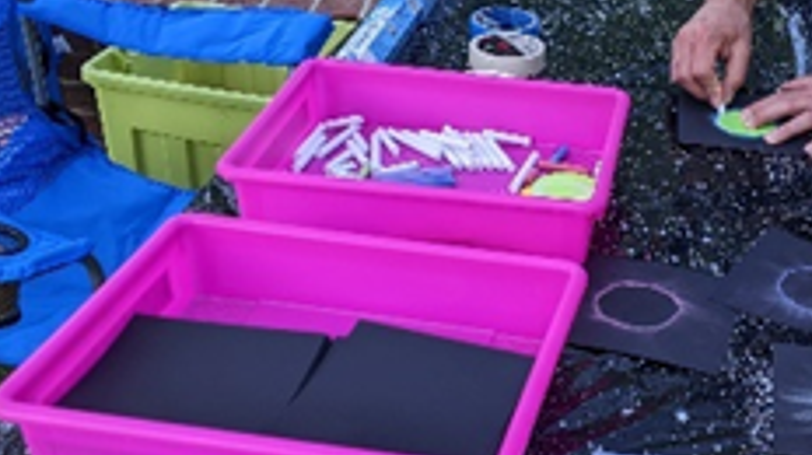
**Distance of the pink plastic bin seen at (302, 306) from the lens?
Options: 20.2 feet | 44.2 feet | 4.2 feet | 9.3 feet**
4.2 feet

**Could you estimate how far the green plastic bin seen at (180, 110) is from the camera?
Options: 27.0 feet | 53.9 feet | 6.8 feet | 13.5 feet**
6.8 feet

